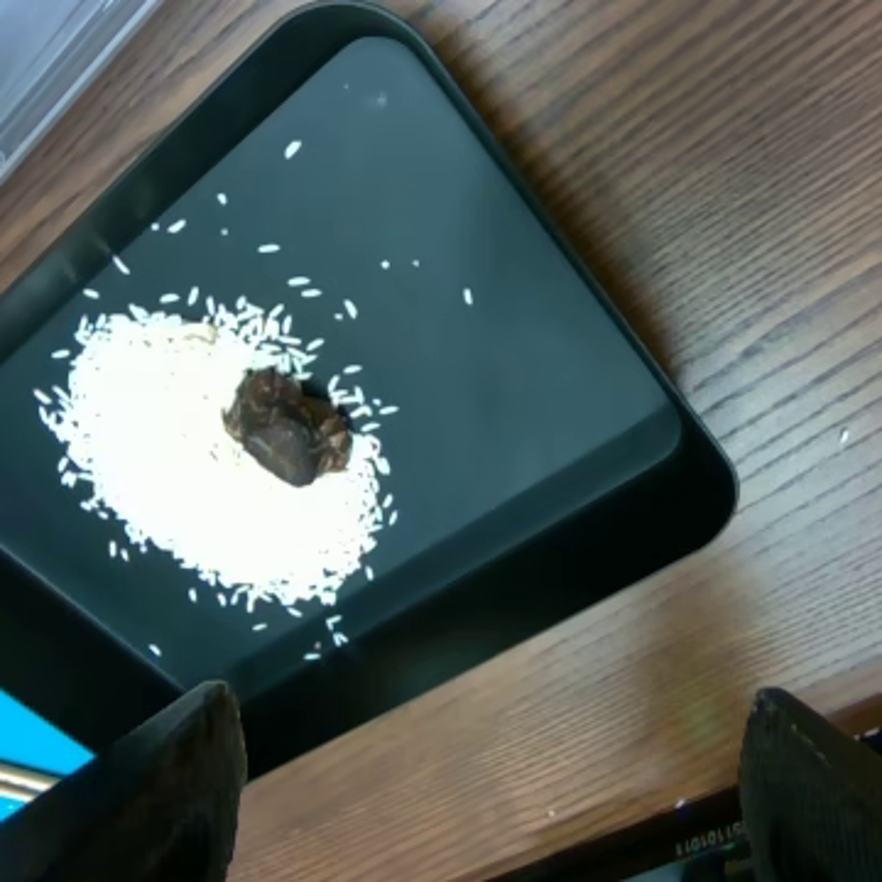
[request] Which direction, left or right, aligns the end effector with the black tray at (552, 527)?
A) right
B) left
[reply] A) right
[request] Quick check: fingertips to the black tray at (552, 527), along the approach axis, how far?
A) 18.4cm
B) 33.2cm
[reply] A) 18.4cm
